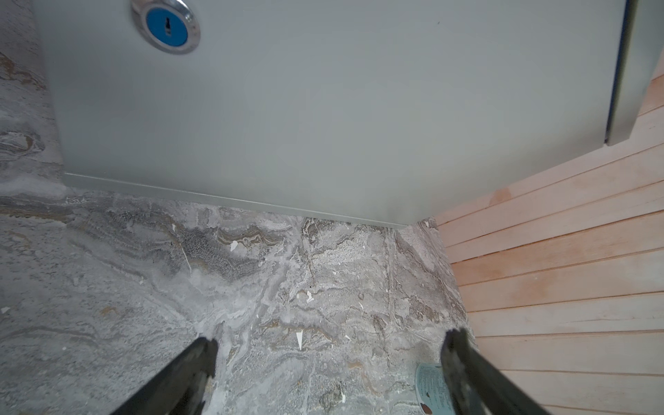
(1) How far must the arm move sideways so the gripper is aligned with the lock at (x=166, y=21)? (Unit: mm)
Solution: left 69
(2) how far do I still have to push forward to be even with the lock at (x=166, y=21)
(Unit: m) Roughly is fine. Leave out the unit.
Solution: 0.07
